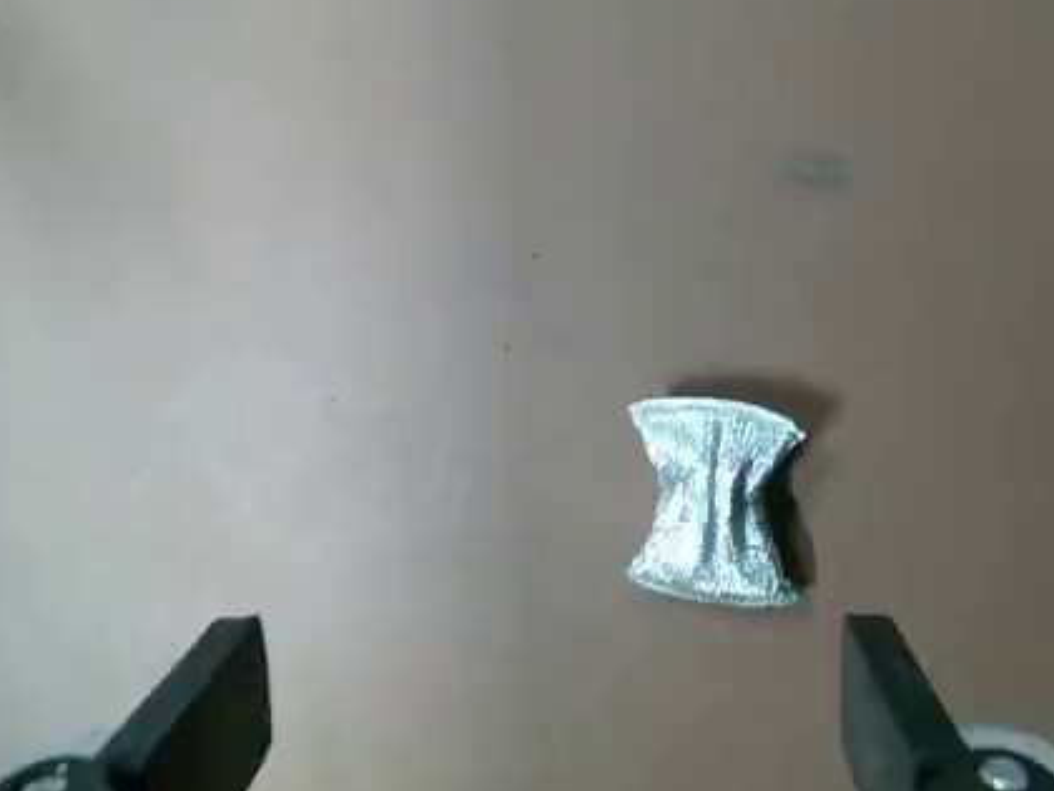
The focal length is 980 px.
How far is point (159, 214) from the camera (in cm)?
59.5
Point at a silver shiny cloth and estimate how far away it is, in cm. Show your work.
Position in the image: (716, 450)
Edge pixels: (712, 603), (718, 399)
Apparent span = sqrt((718 - 712)^2 + (603 - 399)^2) = 204 px
Actual span: about 11.6 cm
Distance = focal length * actual span / apparent span = 980 * 11.6 / 204 = 55.7 cm
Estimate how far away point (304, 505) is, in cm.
59.8
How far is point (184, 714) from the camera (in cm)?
11.2
